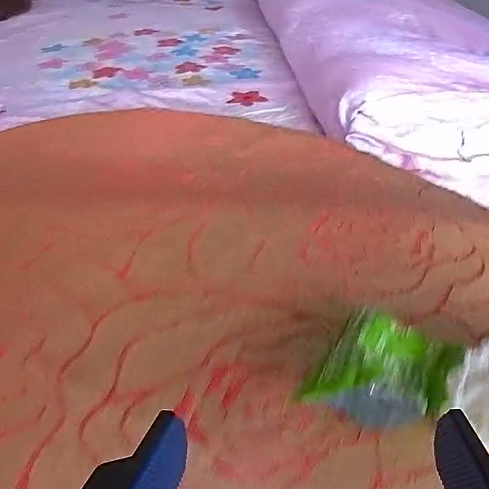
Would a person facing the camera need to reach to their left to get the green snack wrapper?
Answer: yes
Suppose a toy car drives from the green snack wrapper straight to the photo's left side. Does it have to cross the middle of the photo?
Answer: yes
